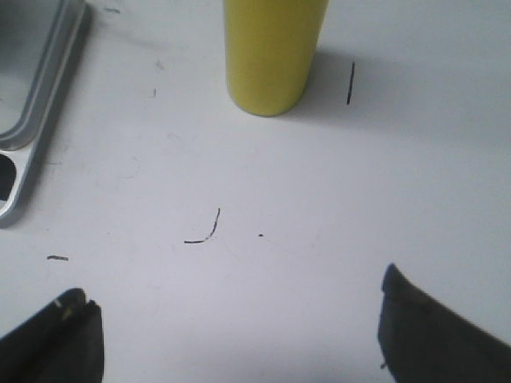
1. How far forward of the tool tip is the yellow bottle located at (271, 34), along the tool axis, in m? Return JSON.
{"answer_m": 0.154}
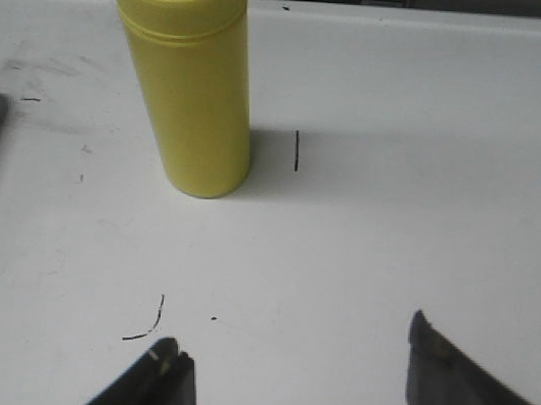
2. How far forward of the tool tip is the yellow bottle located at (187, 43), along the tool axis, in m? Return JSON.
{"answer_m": 0.152}
